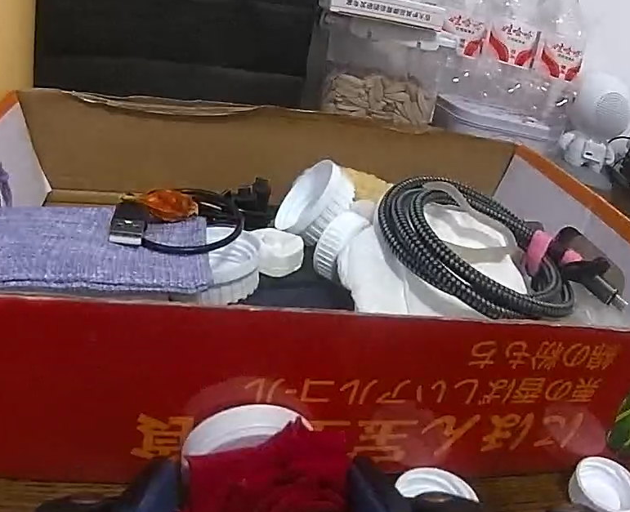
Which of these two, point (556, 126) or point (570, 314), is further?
point (556, 126)

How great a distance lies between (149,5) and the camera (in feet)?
1.571

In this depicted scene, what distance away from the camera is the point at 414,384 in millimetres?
175

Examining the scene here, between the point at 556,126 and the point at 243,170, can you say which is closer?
the point at 243,170

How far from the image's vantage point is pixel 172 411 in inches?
6.40

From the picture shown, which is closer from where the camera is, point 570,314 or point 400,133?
point 570,314

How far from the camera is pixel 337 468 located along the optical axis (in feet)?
0.474

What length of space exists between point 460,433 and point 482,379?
0.92 inches

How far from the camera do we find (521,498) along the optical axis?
0.204 meters

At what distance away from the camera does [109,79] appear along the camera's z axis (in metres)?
0.498

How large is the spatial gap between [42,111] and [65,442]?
236 mm

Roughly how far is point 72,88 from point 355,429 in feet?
1.428

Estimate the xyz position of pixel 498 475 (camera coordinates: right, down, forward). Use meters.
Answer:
(0.070, 0.080, 0.210)

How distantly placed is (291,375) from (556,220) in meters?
0.252

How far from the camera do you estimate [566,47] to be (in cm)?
61.6

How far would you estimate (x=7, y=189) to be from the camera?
0.274m

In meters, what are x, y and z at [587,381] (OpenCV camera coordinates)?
(0.095, 0.041, 0.192)

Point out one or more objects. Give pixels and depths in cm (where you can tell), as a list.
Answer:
- braided cable (440, 251)
- seed jar (378, 79): 52.6 cm
- purple pouch (72, 259): 19.7 cm
- red cardboard box (6, 381): 14.7 cm
